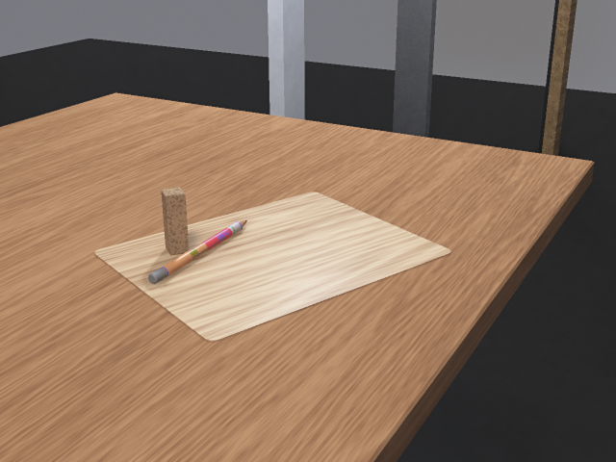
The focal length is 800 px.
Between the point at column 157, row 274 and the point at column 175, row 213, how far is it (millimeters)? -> 66
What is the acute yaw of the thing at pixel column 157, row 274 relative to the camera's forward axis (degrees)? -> 29
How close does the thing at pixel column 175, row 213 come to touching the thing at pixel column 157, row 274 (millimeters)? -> 6
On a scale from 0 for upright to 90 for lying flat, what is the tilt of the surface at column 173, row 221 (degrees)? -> 0
